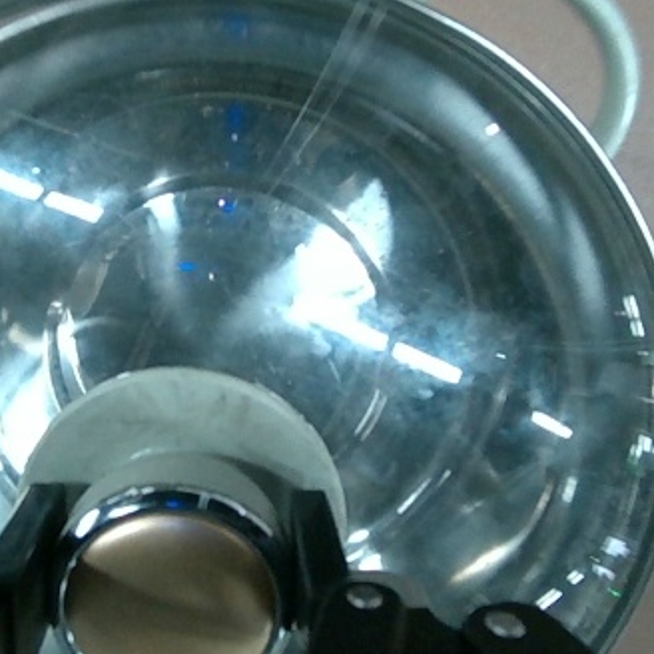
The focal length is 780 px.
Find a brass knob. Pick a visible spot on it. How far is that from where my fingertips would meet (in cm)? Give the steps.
Where the fingertips would meet: at (177, 556), depth ≈ 16.4 cm
Brass knob: at (174, 599), depth ≈ 13.7 cm
Forward = object depth - fingertip depth = 13.7 - 16.4 = -2.7 cm
Right of the fingertips ≈ 0.1 cm
Down from the fingertips ≈ -0.3 cm
Straight-line distance = √(forward² + right² + down²) = √((-2.7)² + 0.1² + (-0.3)²) = 2.7 cm
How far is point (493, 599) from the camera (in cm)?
20.3
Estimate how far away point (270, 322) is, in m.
0.21
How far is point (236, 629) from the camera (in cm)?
13.8
